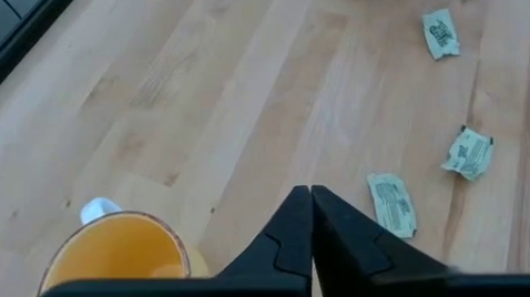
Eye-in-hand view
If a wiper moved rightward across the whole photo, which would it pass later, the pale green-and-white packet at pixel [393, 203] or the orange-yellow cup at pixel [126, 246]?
the pale green-and-white packet

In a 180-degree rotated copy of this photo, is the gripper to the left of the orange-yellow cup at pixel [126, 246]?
yes

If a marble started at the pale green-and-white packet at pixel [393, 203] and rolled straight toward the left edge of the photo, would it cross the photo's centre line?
yes

